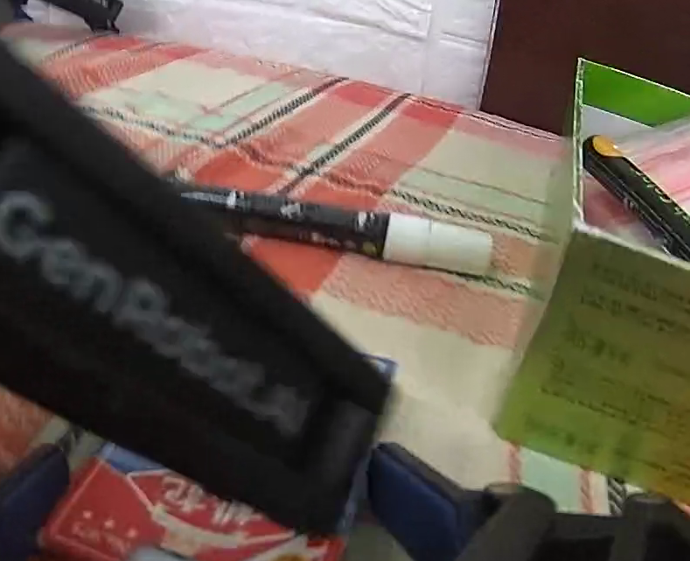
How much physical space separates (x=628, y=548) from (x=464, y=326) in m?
0.147

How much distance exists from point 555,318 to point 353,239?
105 mm

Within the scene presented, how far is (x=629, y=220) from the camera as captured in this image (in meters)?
0.238

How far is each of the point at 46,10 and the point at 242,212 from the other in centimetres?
41.8

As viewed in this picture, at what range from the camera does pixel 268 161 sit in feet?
1.023

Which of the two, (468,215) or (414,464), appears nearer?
(414,464)

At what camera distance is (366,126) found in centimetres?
37.4

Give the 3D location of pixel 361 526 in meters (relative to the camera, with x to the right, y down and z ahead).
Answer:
(0.005, 0.058, 0.147)

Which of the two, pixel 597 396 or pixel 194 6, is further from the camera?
pixel 194 6

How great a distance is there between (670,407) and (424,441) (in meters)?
0.069

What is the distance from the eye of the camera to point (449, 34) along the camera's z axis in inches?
17.86

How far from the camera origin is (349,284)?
0.770 feet

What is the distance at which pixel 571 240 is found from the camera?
0.473 ft

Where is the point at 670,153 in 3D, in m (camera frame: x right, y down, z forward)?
(0.146, -0.056, 0.260)

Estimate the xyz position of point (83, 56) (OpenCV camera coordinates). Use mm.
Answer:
(-184, -166, 427)

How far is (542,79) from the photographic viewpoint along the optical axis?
0.430 m

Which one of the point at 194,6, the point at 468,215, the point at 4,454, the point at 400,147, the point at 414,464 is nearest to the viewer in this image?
the point at 414,464

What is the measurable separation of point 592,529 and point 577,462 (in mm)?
94

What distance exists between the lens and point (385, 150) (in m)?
0.346

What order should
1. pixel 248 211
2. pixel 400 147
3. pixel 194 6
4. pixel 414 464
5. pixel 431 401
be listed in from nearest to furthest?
pixel 414 464
pixel 431 401
pixel 248 211
pixel 400 147
pixel 194 6

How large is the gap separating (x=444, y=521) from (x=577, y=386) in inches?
2.93

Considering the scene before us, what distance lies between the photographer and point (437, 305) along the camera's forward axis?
23.1 centimetres

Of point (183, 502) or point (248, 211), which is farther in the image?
point (248, 211)
